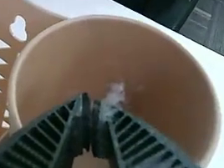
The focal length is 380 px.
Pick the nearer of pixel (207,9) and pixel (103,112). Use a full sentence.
Out of pixel (207,9) and pixel (103,112), closest to the camera is pixel (103,112).
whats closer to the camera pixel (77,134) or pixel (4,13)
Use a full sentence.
Between pixel (77,134) and pixel (4,13), the lens is nearest to pixel (77,134).
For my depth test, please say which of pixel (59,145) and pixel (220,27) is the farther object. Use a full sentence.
From the camera's viewpoint, the farther of pixel (59,145) and pixel (220,27) is pixel (220,27).
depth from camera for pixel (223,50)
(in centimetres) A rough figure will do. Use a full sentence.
Pixel (223,50) sits 150 cm from the camera.
